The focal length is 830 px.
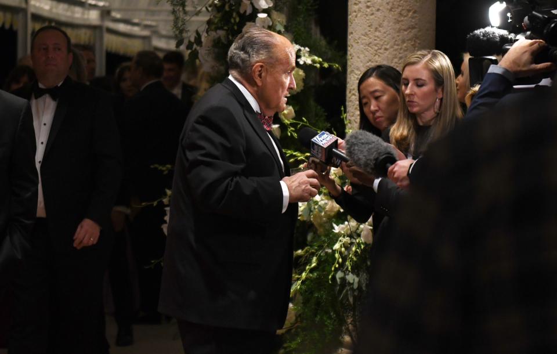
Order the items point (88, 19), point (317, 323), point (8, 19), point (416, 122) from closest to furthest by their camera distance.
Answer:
point (416, 122), point (317, 323), point (8, 19), point (88, 19)

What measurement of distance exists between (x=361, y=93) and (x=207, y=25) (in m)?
1.34

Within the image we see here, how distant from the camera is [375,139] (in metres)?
3.11

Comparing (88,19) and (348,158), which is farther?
(88,19)

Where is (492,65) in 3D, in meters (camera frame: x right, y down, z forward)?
(0.81, -0.42, 3.13)

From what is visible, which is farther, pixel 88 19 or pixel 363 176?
pixel 88 19

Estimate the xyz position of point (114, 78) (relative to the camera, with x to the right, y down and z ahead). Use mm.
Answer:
(-1624, -974, 8203)

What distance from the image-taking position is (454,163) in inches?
23.9

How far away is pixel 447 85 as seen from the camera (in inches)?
140

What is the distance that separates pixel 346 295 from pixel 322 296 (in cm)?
14

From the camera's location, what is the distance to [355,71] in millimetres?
4715

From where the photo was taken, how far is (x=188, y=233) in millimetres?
3193

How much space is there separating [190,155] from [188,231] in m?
0.29

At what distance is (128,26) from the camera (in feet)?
48.1

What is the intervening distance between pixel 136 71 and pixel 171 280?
4.12 meters

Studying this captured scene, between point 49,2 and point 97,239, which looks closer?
point 97,239

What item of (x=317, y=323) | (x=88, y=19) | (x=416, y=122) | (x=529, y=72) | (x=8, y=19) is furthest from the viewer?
(x=88, y=19)

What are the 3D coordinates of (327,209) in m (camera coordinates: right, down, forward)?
(0.25, 0.16, 4.22)

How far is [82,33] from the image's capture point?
12531 mm

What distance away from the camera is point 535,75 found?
3.08 meters

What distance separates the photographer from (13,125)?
12.0 feet

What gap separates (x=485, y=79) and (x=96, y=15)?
10.9 meters

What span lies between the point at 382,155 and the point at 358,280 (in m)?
1.16
